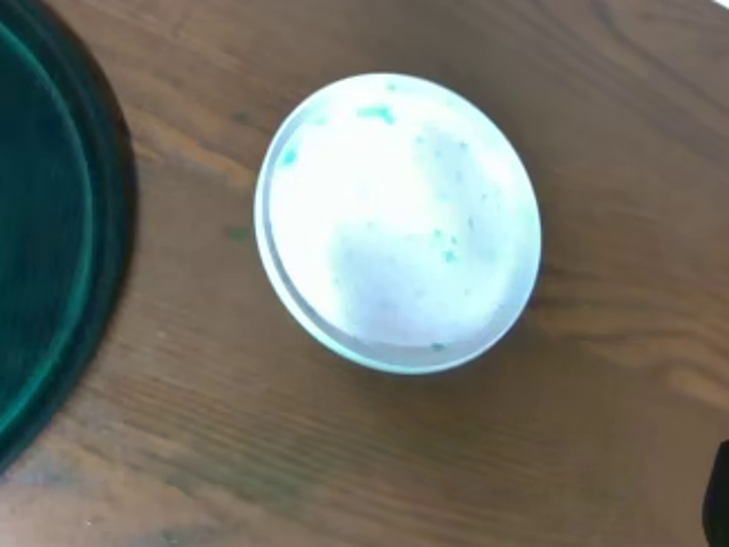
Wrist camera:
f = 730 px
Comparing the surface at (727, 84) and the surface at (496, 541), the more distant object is the surface at (727, 84).
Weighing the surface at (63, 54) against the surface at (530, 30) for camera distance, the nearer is the surface at (63, 54).
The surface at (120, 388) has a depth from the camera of 38.8 centimetres.
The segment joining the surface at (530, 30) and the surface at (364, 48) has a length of 14.3 centimetres.
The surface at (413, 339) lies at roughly 44.6 centimetres from the camera.
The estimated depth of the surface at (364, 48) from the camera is 49.8 centimetres.
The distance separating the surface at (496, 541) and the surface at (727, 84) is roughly 42.7 centimetres.
